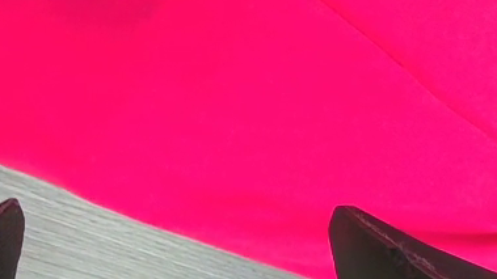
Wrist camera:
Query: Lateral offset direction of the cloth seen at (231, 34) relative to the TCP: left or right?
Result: Right, as far as I can tell.
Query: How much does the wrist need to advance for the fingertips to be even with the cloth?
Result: Estimated 102 mm.
